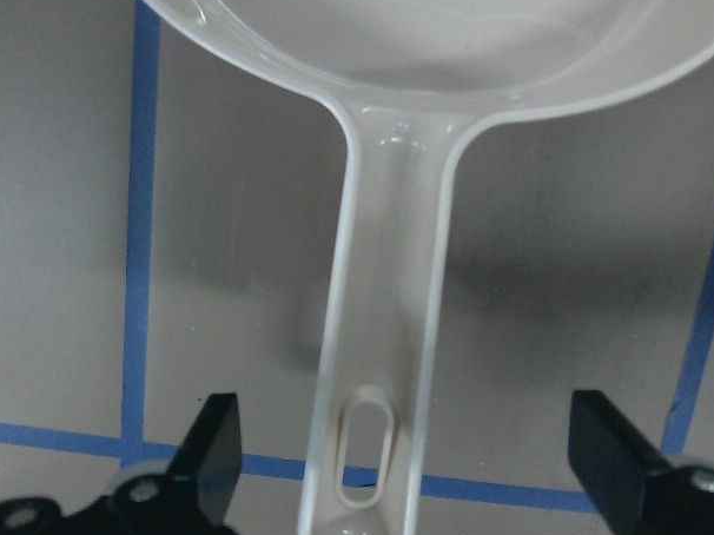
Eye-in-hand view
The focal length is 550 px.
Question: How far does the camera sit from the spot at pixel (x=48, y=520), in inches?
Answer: Around 3.6 inches.

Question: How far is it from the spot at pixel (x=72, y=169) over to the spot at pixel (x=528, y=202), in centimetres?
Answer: Around 18.4 centimetres.

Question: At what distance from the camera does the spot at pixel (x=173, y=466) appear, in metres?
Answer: Around 0.109 metres.

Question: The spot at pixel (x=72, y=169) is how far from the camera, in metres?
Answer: Around 0.223 metres.

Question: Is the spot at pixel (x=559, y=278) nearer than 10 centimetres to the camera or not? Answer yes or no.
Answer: No.

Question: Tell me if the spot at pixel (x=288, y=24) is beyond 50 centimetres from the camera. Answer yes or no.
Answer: No.

